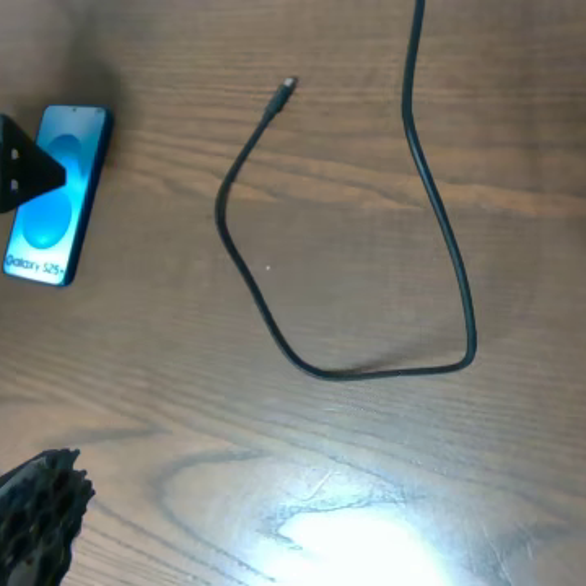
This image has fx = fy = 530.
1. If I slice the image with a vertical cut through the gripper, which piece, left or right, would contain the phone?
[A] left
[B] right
A
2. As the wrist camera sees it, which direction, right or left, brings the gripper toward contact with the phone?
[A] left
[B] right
A
